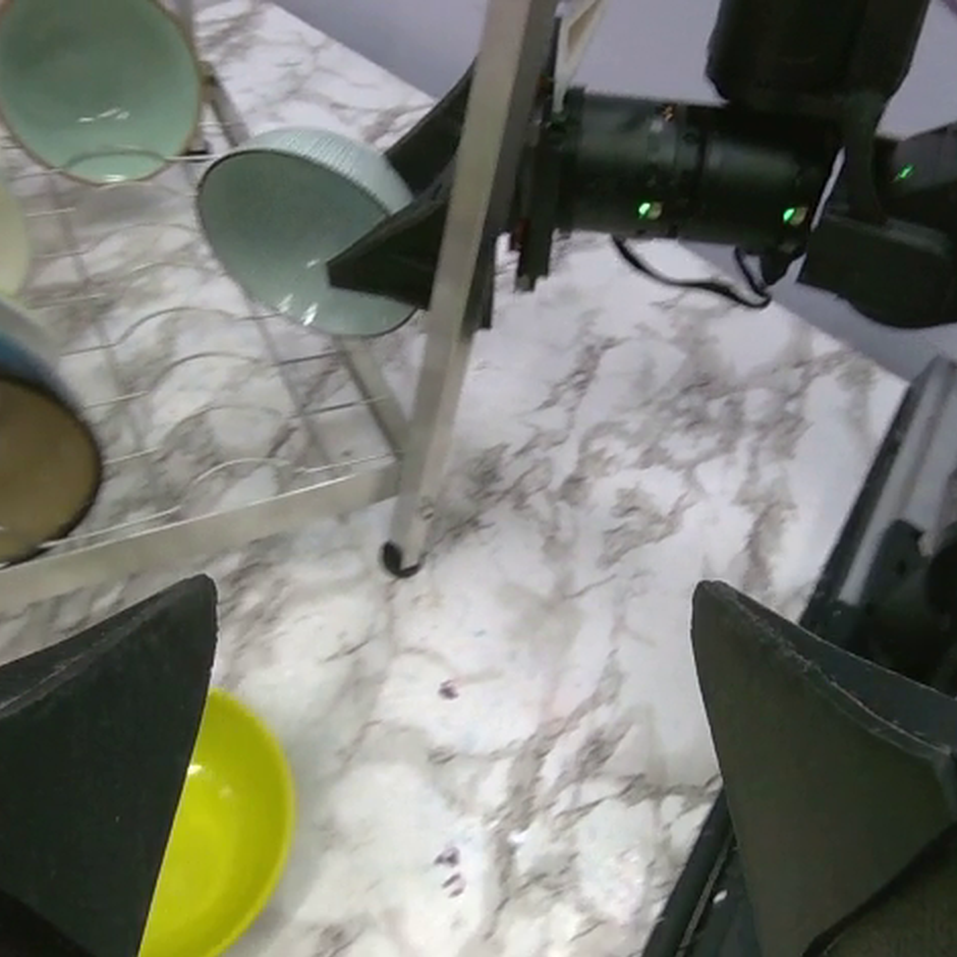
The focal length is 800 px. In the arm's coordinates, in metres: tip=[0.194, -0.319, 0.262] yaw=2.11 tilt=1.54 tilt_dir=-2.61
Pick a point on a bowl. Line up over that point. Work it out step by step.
Bowl: pixel (286, 202)
Spot straight below the gripper: (340, 894)
Offset right in the image ≈ -0.066 m
Offset up in the image ≈ 0.246 m
Image right, in the arm's axes = (cos(yaw), sin(yaw)) = (cos(2.11), sin(2.11)) = (-0.513, 0.858)
Image up, in the arm's axes = (-sin(yaw), cos(yaw)) = (-0.858, -0.513)
Move = offset right × image right + offset up × image up = -0.066 × (-0.513, 0.858) + 0.246 × (-0.858, -0.513) = (-0.177, -0.183) m
New position = tip + move = (0.194, -0.319) + (-0.177, -0.183) = (0.017, -0.502) m
Length of the move = √((-0.177)² + (-0.183)²) = 0.255 m
Lined up to begin with (within 0.02 m)? 0.255 ≥ 0.02, so no
